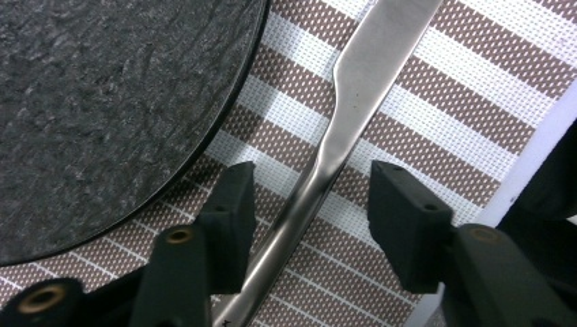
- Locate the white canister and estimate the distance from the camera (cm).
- I'd need a view that shows the white canister, and this one doesn't.
- camera-to-surface at <257, 266> minus camera-to-surface at <531, 305>?
- 7 centimetres.
- Can the camera see the knife right now?
- Yes.
